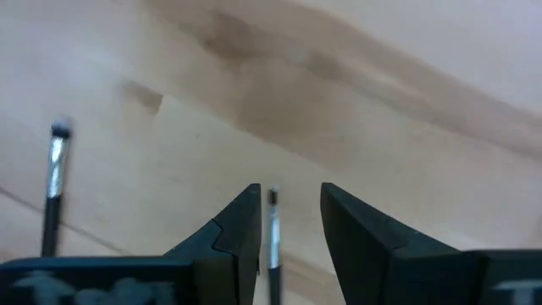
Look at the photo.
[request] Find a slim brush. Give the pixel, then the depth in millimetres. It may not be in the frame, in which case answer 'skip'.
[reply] [273, 246], 134 millimetres
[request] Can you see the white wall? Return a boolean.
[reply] false
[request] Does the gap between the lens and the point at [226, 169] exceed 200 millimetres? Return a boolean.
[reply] false
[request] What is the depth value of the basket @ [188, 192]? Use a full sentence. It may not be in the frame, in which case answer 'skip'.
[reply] skip
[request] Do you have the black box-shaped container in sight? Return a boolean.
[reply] false
